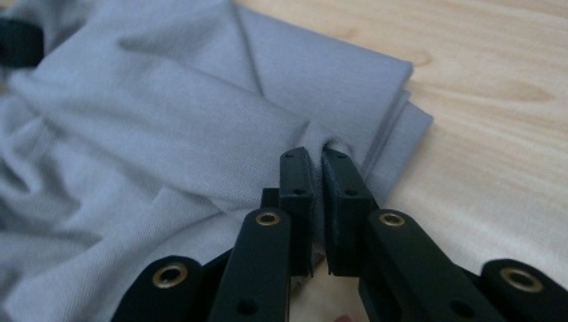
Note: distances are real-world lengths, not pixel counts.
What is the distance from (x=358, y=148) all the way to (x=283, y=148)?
0.028 metres

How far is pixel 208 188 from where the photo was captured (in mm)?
104

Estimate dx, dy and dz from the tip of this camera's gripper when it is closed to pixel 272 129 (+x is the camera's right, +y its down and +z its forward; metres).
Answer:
(-0.013, -0.019, 0.003)

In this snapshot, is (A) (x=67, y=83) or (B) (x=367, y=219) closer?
(B) (x=367, y=219)

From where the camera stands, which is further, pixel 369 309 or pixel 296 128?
pixel 296 128

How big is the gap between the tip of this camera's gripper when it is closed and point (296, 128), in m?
0.020

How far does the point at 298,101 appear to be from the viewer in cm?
12.4

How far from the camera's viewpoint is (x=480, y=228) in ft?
0.348

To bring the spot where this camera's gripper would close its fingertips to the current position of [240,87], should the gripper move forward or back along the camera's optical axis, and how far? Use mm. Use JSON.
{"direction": "forward", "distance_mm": 21}

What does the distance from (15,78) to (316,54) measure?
6.91 inches

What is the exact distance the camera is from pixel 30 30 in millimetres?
161

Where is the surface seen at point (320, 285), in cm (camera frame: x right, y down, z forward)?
(1.3, 4.4, 10.3)

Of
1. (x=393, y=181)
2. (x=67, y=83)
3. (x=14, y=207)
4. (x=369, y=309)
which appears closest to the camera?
(x=369, y=309)

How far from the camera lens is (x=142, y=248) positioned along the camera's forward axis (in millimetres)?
98

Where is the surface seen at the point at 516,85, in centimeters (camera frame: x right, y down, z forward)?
(10.5, -3.4, 13.0)

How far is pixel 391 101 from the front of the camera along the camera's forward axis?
0.363 ft

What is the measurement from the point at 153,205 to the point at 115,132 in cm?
5.0

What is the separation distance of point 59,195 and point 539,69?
8.62 inches

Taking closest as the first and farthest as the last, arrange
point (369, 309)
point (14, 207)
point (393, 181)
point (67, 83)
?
point (369, 309) → point (393, 181) → point (14, 207) → point (67, 83)

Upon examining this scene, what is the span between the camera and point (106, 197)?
114 millimetres

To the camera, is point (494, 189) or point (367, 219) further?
point (494, 189)

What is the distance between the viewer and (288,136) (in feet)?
0.370

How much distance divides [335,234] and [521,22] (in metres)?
0.153

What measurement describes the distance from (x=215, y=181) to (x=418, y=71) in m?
0.109

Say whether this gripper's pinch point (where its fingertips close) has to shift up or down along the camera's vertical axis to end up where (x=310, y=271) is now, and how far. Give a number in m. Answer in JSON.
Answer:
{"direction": "down", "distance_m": 0.029}

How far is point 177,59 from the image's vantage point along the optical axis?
15.8cm

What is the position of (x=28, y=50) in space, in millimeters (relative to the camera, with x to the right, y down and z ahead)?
(-144, -62, 163)
